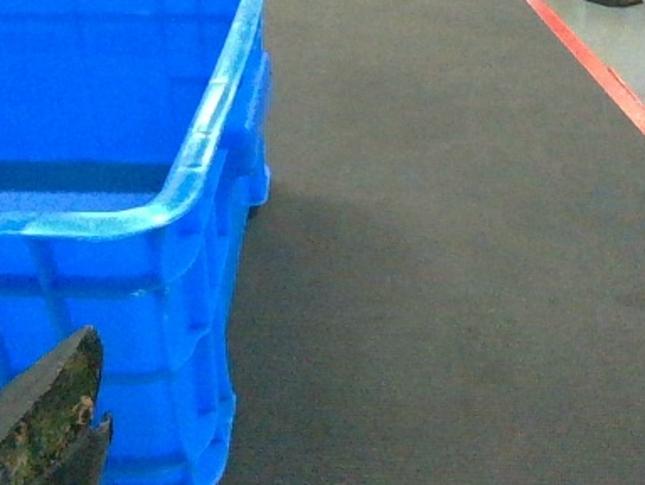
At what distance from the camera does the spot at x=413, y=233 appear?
0.515 m
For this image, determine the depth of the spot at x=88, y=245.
0.222 m
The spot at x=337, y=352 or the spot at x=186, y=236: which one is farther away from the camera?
the spot at x=337, y=352
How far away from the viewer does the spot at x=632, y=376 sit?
0.397 m
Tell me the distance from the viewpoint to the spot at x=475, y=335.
0.420 m
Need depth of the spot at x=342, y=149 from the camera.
0.632 m
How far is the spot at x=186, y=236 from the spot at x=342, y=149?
0.402 m
